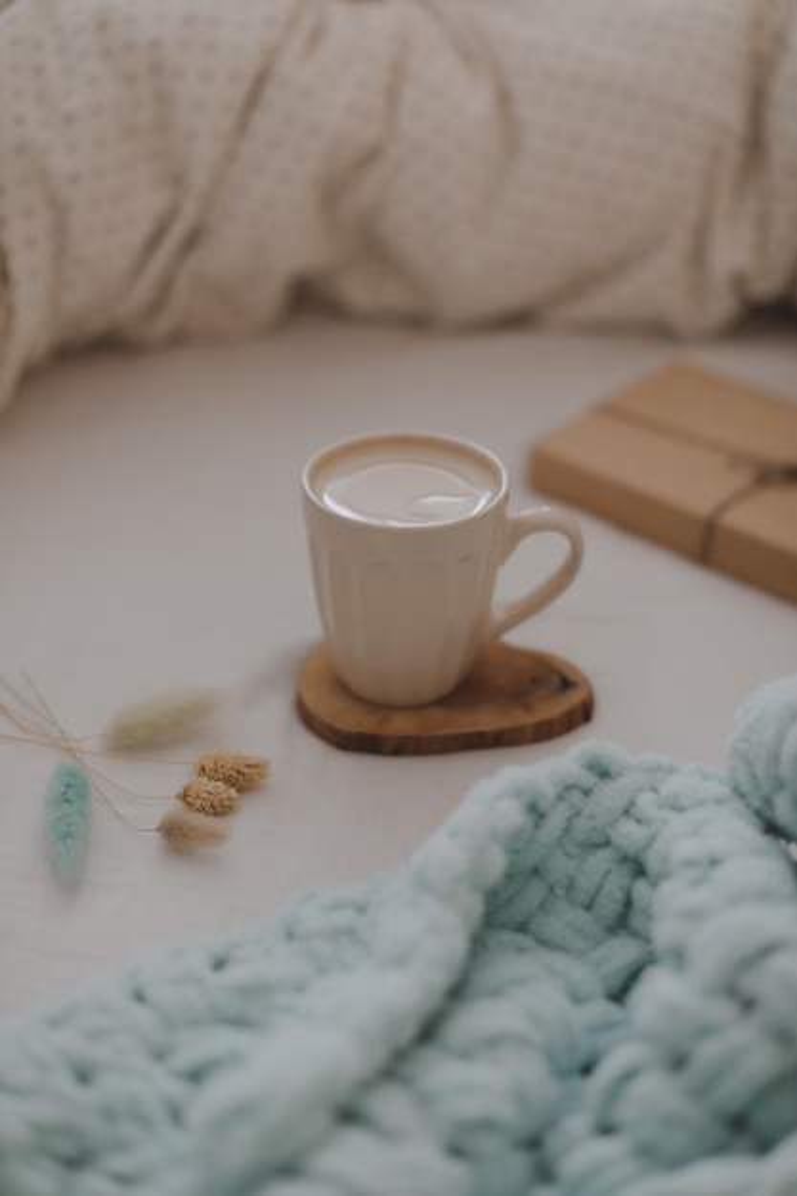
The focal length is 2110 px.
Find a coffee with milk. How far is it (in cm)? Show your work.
Position in the image: (406, 482)
Endpoints: (314, 480), (499, 484)
Size in pixels = √((499 − 314)² + (484 − 480)²) = 185 px
Actual size ≈ 8.0 cm
Distance from the camera = focal length × actual size ÷ size in pixels = 2110 × 8.0 ÷ 185 = 91.2 cm
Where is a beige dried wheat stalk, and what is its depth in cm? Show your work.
Position in the image: (234, 768)
Endpoints: (197, 765), (270, 772)
Size in pixels = √((270 − 197)² + (772 − 765)²) = 73 px
Actual size ≈ 3.0 cm
Distance from the camera = focal length × actual size ÷ size in pixels = 2110 × 3.0 ÷ 73 = 86.7 cm
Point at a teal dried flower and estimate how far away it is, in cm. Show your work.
Position in the image: (67, 820)
Endpoints: (67, 761), (69, 883)
Size in pixels = √((69 − 67)² + (883 − 761)²) = 122 px
Actual size ≈ 4.9 cm
Distance from the camera = focal length × actual size ÷ size in pixels = 2110 × 4.9 ÷ 122 = 84.7 cm
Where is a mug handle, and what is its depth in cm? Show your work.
Position in the image: (549, 583)
Endpoints: (494, 639), (560, 511)
Size in pixels = √((560 − 494)² + (639 − 511)²) = 144 px
Actual size ≈ 6.3 cm
Distance from the camera = focal length × actual size ÷ size in pixels = 2110 × 6.3 ÷ 144 = 92.3 cm
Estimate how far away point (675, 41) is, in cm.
116.9
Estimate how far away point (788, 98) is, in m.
1.170
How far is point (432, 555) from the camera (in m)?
0.862
